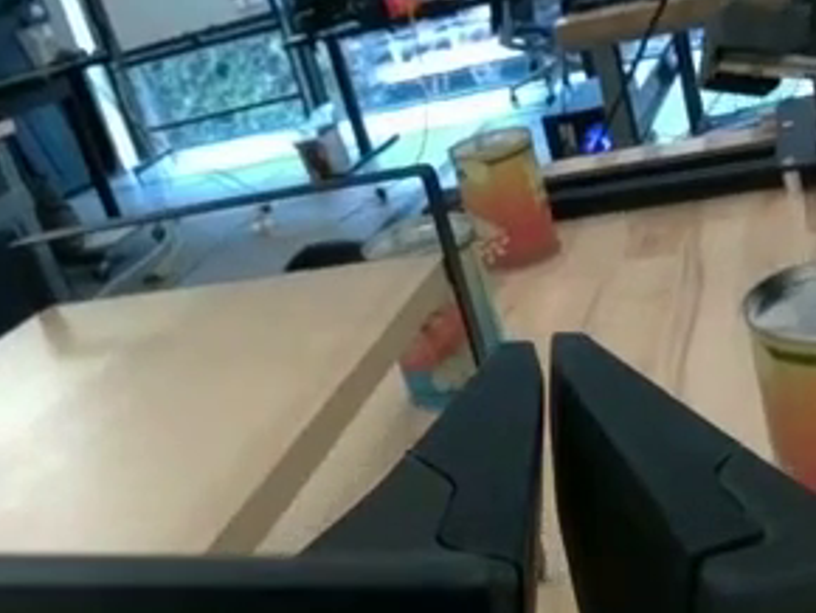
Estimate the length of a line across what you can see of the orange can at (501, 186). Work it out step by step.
Physical size ≈ 10.7 cm
Endpoints: (487, 132), (522, 266)
Size in pixels = √((522 - 487)² + (266 - 132)²) = 138 px
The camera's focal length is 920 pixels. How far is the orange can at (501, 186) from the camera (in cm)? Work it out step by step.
Distance from the camera = focal length × physical size / size in pixels = 920 × 10.7 / 138 = 71.3 cm
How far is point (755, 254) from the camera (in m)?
0.622
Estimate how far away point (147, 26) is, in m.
4.811
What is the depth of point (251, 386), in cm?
26.6
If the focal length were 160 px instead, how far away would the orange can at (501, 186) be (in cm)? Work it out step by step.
Distance from the camera = focal length × physical size / size in pixels = 160 × 10.7 / 138 = 12.4 cm
